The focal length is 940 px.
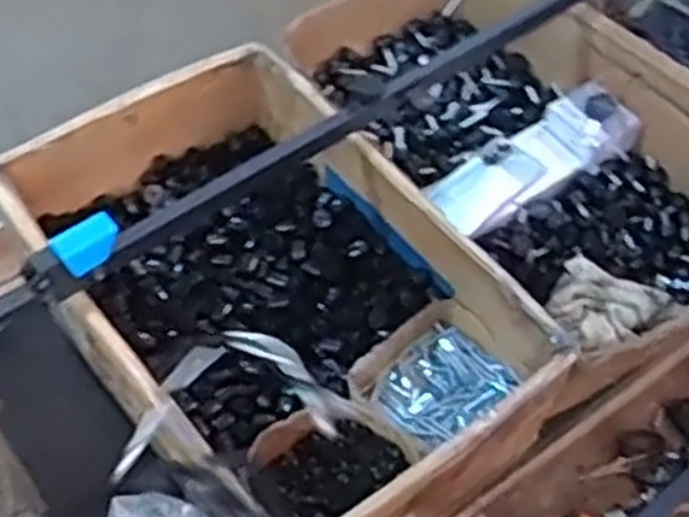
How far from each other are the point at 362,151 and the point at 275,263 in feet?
0.526

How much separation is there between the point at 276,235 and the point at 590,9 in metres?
0.463

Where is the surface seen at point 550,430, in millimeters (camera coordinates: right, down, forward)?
(223, 186, 1002)

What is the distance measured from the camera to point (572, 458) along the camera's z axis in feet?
3.475

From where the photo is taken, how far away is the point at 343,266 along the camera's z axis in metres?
1.034

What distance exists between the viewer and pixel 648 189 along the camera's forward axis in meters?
1.117

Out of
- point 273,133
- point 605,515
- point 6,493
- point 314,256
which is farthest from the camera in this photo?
point 273,133

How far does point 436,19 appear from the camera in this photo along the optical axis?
1275 mm

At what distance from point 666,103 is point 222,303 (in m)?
0.558

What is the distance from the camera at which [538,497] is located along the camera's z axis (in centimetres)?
98.6

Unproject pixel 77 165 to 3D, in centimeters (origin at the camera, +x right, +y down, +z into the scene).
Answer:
(-27.5, -9.5, 98.2)

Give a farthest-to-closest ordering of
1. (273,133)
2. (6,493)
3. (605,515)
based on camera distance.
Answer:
(273,133), (605,515), (6,493)

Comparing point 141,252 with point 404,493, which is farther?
point 141,252

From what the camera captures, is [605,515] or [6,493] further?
[605,515]

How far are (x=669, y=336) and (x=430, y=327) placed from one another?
0.241m

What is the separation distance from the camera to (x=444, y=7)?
127.1 centimetres

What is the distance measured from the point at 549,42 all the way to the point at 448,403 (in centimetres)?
50.9

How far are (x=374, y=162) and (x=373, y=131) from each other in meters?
0.193

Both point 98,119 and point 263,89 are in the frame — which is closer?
point 98,119

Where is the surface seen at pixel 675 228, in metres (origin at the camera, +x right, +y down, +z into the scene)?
(0.388, -0.035, 1.097)

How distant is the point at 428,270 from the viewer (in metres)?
1.009

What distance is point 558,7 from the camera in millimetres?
1153

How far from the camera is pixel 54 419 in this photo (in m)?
1.108
